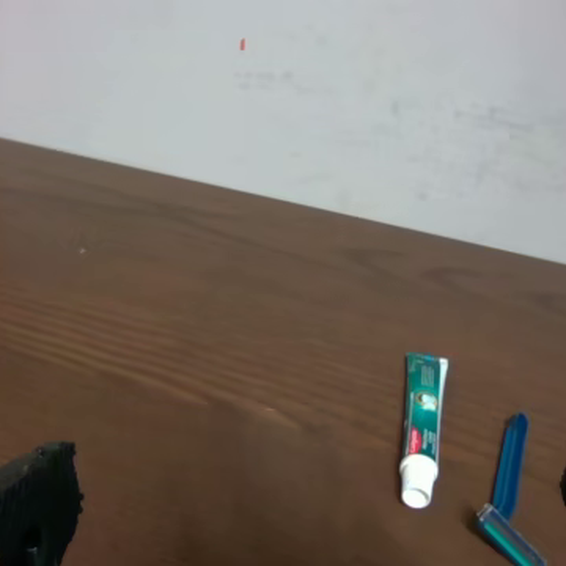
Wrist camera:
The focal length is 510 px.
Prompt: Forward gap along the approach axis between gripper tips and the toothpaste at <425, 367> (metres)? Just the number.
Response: 0.237

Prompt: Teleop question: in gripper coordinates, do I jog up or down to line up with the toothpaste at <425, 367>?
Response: down

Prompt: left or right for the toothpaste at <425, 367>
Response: right

